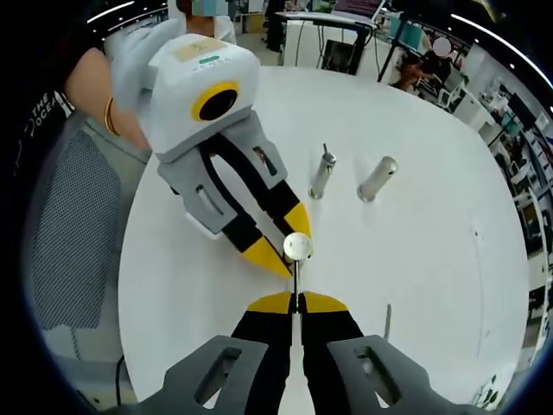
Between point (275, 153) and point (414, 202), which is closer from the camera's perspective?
point (275, 153)

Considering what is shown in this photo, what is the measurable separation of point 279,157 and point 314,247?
0.326 feet

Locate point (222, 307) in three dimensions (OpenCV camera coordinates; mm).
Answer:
(-64, 94, 154)

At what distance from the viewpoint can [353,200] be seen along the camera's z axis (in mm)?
216

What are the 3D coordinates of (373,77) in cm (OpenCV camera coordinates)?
(90.6, -142.0, 139.9)

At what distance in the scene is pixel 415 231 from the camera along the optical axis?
204mm

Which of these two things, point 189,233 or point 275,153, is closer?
point 275,153

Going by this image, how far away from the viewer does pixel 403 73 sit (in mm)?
1335

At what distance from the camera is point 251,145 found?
12.9 centimetres

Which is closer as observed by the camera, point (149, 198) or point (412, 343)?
point (412, 343)

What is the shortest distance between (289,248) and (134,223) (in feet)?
0.695

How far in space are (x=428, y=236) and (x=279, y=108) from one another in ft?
1.033

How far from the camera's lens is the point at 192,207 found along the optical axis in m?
0.108

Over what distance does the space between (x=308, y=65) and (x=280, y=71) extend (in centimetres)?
167.3

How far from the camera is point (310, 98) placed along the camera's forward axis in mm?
309

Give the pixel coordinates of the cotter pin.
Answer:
(296,280)

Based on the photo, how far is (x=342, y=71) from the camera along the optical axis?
176.3 cm

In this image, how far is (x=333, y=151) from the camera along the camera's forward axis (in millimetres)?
248
